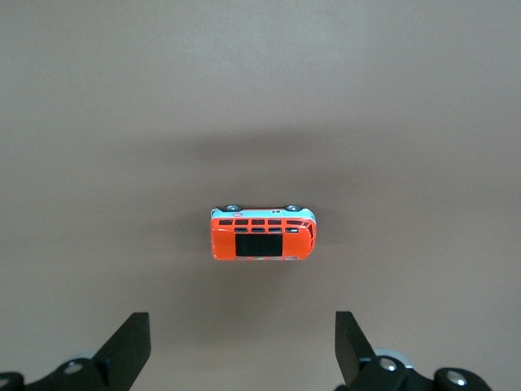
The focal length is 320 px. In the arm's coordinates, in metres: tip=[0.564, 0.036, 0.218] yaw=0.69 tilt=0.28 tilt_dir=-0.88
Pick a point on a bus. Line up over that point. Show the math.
Bus: pixel (262, 236)
Going straight down, the gripper lands at: (253, 183)
Error right in the image ≈ 0.009 m
Error up in the image ≈ -0.042 m
Image right, in the arm's axes = (cos(yaw), sin(yaw)) = (cos(0.69), sin(0.69)) = (0.771, 0.637)
Image up, in the arm's axes = (-sin(yaw), cos(yaw)) = (-0.637, 0.771)
Move = error right × image right + error up × image up = 0.009 × (0.771, 0.637) + (-0.042) × (-0.637, 0.771) = (0.034, -0.027) m
Goal = tip + move = (0.564, 0.036) + (0.034, -0.027) = (0.598, 0.009) m
Length of the move = √(0.034² + (-0.027)²) = 0.043 m
Lined up before the move (within 0.02 m)? 0.043 ≥ 0.02, so no
